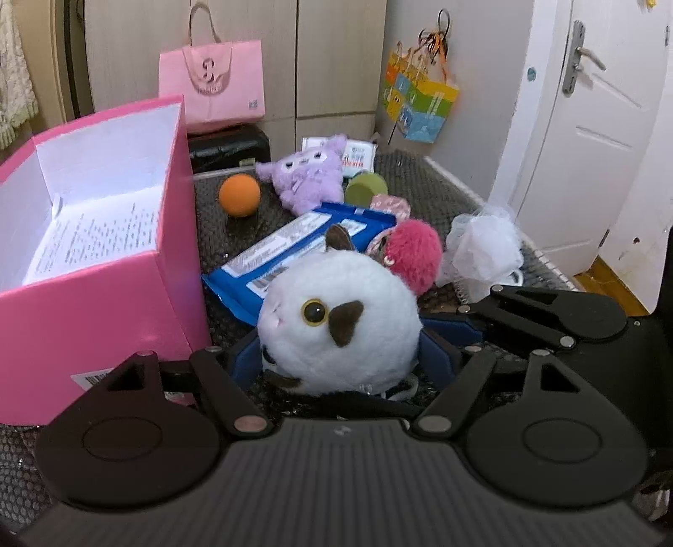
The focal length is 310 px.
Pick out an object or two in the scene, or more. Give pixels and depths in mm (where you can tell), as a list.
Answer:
- pink box (105, 295): 84 mm
- orange ball (239, 196): 279 mm
- white mesh sponge (484, 248)
- white plush cat (337, 324): 116 mm
- pink pompom (414, 257): 198 mm
- blue wipes pack (295, 248): 220 mm

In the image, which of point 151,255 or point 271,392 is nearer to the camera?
point 151,255

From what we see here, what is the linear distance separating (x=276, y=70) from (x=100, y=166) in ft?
2.712

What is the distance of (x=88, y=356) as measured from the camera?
0.309ft

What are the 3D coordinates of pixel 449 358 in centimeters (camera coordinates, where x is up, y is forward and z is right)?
(-3.4, 10.2, 3.8)

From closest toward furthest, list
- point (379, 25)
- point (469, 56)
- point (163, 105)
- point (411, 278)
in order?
point (411, 278) → point (163, 105) → point (469, 56) → point (379, 25)

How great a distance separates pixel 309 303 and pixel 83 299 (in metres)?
0.085

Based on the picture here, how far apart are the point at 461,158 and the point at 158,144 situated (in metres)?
0.779

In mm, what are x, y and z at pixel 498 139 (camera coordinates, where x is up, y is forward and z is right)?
(302, 677, 399)

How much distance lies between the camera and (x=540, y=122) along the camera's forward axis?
63.7 centimetres

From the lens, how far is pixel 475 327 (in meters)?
0.146

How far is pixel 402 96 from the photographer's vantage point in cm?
82.8

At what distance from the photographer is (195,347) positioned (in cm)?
12.2

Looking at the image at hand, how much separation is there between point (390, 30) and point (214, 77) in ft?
2.256

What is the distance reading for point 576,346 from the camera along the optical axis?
4.24 inches

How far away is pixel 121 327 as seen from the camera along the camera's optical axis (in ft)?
0.309

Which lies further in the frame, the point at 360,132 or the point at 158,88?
the point at 360,132

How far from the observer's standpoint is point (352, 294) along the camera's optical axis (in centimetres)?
12.1
